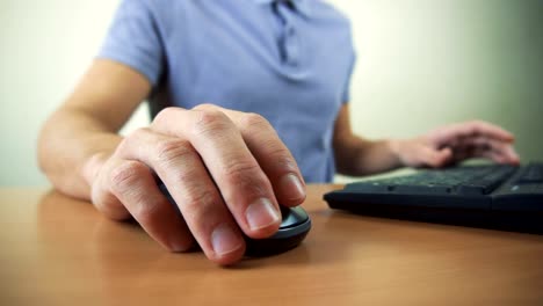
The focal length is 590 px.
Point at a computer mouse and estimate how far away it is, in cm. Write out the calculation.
Location: (276, 240)
Endpoints: (160, 190), (304, 238)
Apparent size = sqrt((304 - 160)^2 + (238 - 190)^2) = 152 px
Real size: about 7.8 cm
Distance = focal length * real size / apparent size = 590 * 7.8 / 152 = 30.3 cm
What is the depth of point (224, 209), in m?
0.292
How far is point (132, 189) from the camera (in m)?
0.320
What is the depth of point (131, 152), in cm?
34.1
